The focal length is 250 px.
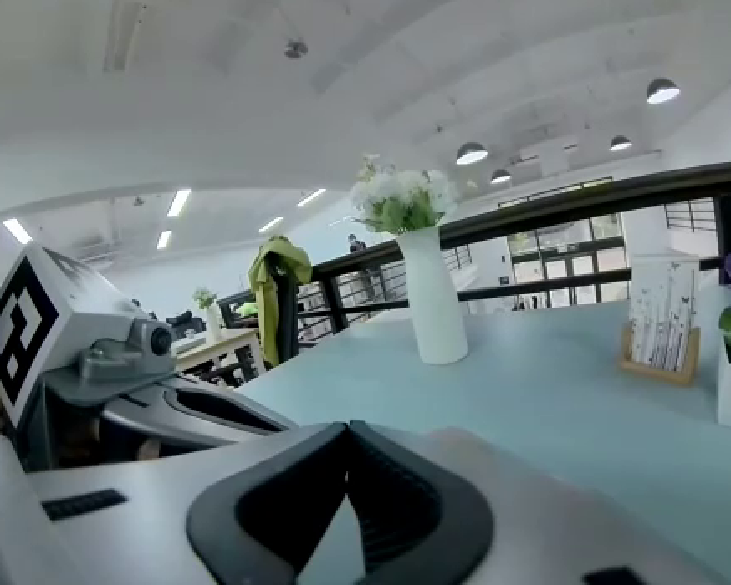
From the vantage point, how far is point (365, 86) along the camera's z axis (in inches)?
117.63

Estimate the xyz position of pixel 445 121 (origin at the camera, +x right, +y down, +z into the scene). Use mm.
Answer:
(1356, -2853, 3670)

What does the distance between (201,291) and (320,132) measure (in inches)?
105.94

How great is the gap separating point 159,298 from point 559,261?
784.1cm

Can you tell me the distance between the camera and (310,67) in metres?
2.461

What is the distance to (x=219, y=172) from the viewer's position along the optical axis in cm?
214.7

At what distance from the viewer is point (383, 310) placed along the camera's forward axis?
40.94 inches

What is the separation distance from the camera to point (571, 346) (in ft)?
1.130

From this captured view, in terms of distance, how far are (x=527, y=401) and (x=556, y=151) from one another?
5581mm

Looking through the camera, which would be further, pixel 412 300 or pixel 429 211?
pixel 412 300

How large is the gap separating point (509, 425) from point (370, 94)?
13.869 feet

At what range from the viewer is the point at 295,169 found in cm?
281.1

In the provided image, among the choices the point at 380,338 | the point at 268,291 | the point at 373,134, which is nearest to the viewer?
the point at 380,338

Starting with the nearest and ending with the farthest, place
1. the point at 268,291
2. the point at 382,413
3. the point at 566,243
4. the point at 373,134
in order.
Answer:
1. the point at 382,413
2. the point at 268,291
3. the point at 373,134
4. the point at 566,243

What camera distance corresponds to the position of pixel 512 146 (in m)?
3.987

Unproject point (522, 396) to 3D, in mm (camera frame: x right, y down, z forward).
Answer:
(199, 130, 276)

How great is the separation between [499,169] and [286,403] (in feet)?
18.611

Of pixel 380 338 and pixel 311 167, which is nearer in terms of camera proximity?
pixel 380 338

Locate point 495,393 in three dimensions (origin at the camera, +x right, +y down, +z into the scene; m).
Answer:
(0.174, 0.133, 0.301)

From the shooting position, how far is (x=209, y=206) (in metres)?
4.159

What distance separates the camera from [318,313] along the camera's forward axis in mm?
1237

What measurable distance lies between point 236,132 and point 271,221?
9.516 feet

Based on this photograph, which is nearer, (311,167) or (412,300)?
(412,300)
